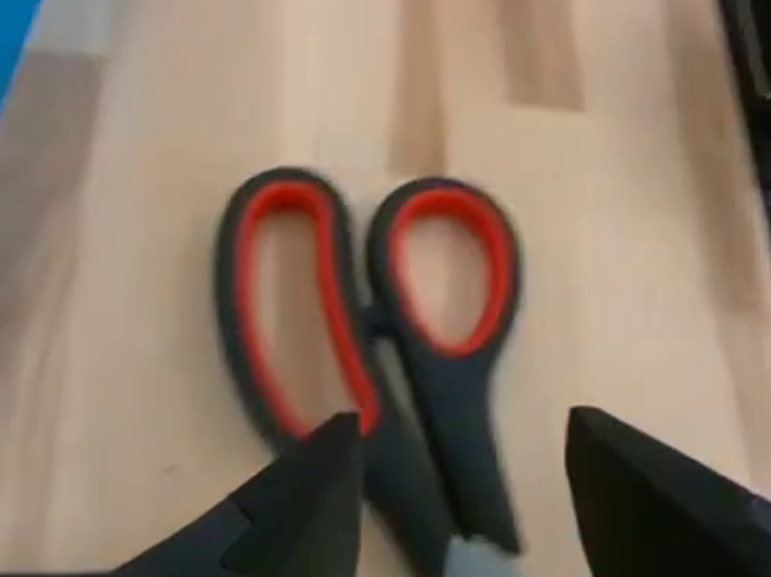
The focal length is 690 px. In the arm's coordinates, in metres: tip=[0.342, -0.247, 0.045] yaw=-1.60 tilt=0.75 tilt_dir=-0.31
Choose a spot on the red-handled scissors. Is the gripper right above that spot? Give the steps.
Red-handled scissors: pixel (440, 501)
Spot straight below the gripper: (397, 479)
Error right in the image ≈ 0.011 m
Error up in the image ≈ -0.005 m
Image right, in the arm's axes = (cos(yaw), sin(yaw)) = (cos(-1.60), sin(-1.60)) = (-0.029, -1.000)
Image up, in the arm's axes = (-sin(yaw), cos(yaw)) = (1.000, -0.029)
Move = error right × image right + error up × image up = 0.011 × (-0.029, -1.000) + (-0.005) × (1.000, -0.029) = (-0.005, -0.011) m
Goal = tip + move = (0.342, -0.247) + (-0.005, -0.011) = (0.337, -0.258) m
Distance to move = √((-0.005)² + (-0.011)²) = 0.012 m
Lined up (within 0.02 m)? 0.012 < 0.02, so yes
